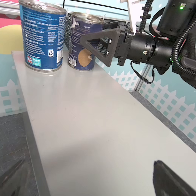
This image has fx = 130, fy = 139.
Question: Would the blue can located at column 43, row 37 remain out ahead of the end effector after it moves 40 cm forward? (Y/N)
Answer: N

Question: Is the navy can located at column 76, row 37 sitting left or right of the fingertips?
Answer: It's left for the navy can located at column 76, row 37.

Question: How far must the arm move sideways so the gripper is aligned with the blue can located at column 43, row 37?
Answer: I'd say 3 in to the left.

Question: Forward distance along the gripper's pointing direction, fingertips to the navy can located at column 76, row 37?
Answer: I'd say 9 in.

